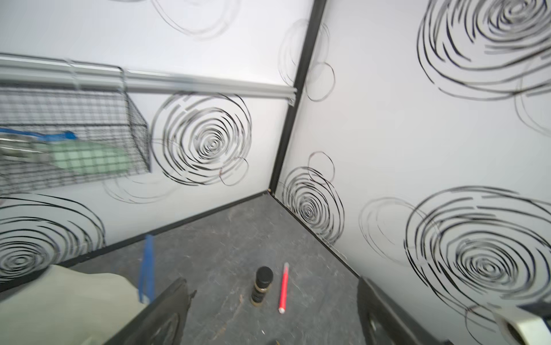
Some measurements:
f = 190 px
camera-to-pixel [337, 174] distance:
67.7 cm
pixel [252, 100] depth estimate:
63.5 cm
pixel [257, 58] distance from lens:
57.2 cm
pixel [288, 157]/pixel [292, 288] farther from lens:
pixel [288, 157]
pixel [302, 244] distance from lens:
68.3 cm
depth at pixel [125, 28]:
36.7 cm
